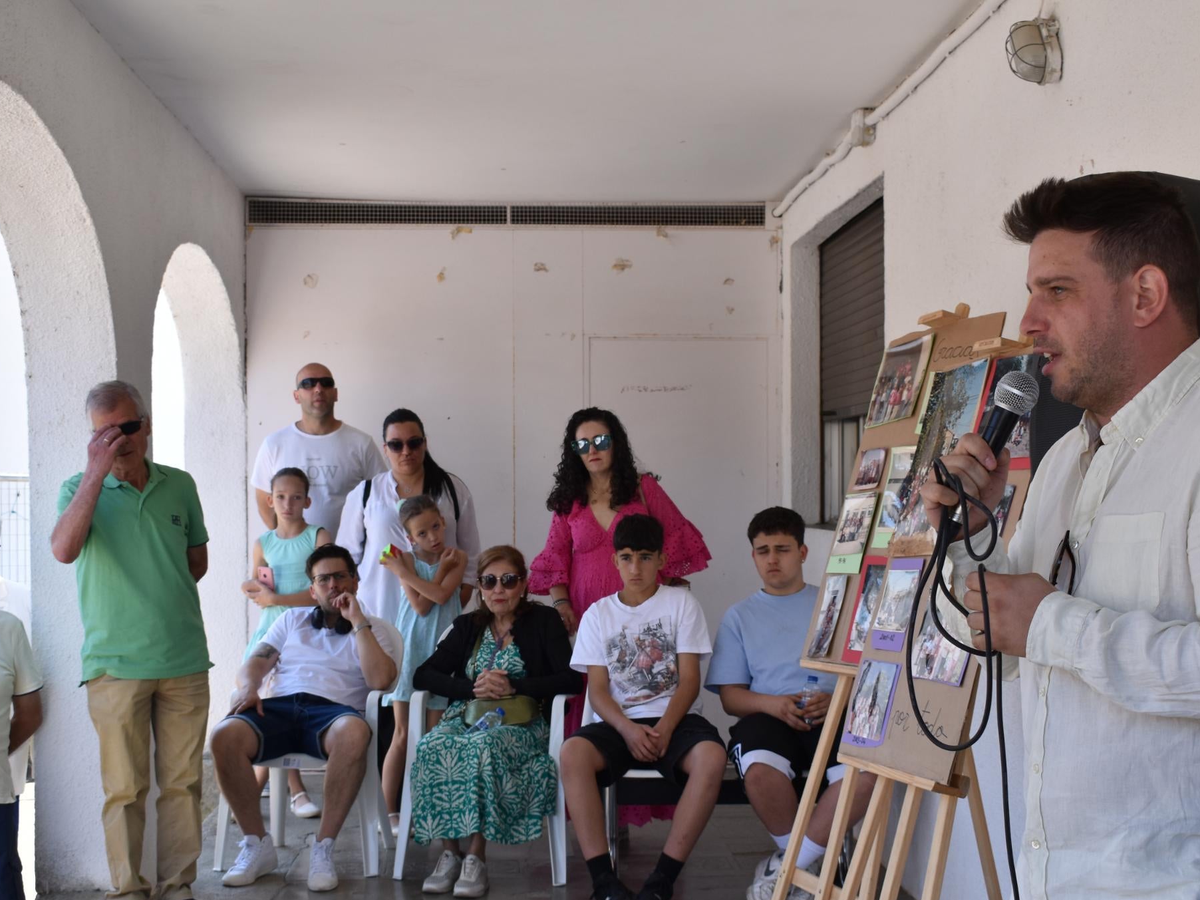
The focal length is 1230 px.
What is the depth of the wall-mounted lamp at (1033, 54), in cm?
316.0
